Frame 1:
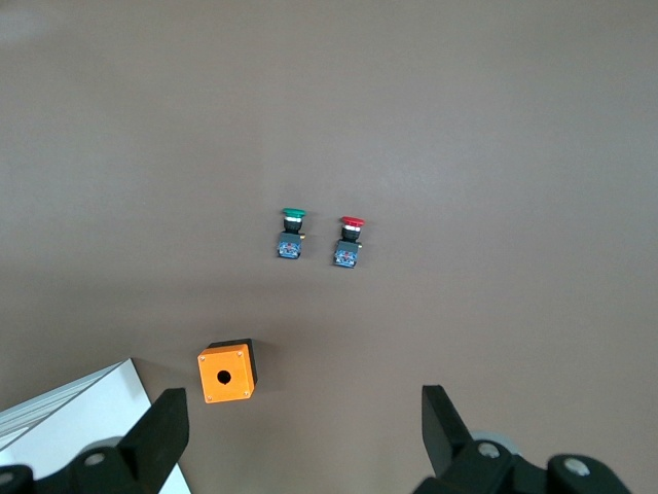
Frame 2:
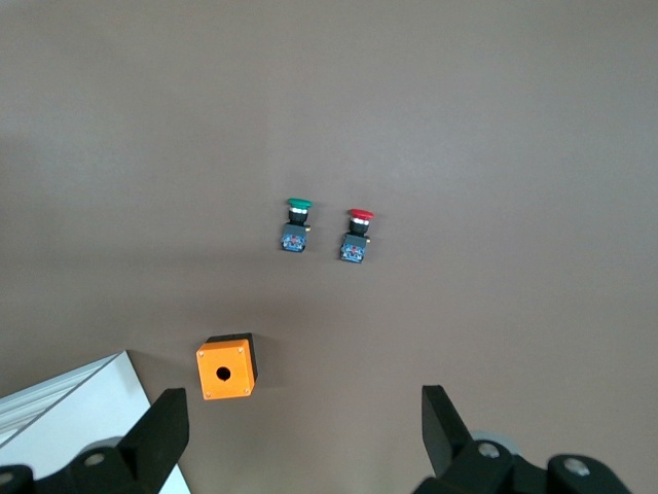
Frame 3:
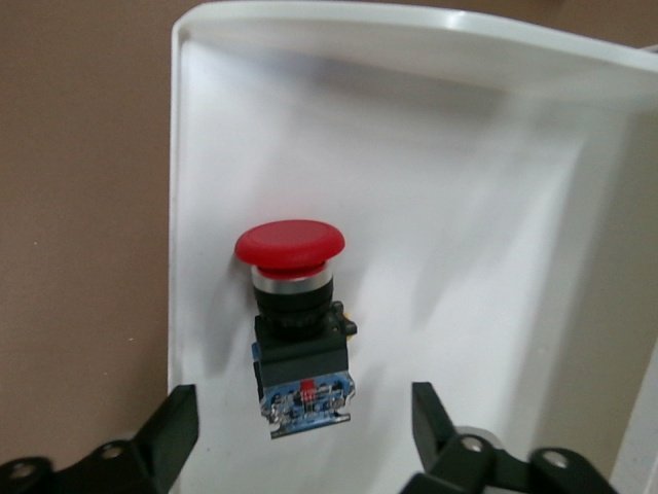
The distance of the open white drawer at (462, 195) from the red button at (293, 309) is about 0.091 metres.
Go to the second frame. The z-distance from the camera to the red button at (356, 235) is 0.608 metres.
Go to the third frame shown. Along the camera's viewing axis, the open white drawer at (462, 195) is 0.174 metres out.
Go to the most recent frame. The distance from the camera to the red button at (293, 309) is 0.138 metres.
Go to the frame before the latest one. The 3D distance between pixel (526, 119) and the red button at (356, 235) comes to 0.314 metres.
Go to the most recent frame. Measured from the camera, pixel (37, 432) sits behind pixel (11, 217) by 0.046 metres.
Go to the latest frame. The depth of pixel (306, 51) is 0.135 metres.
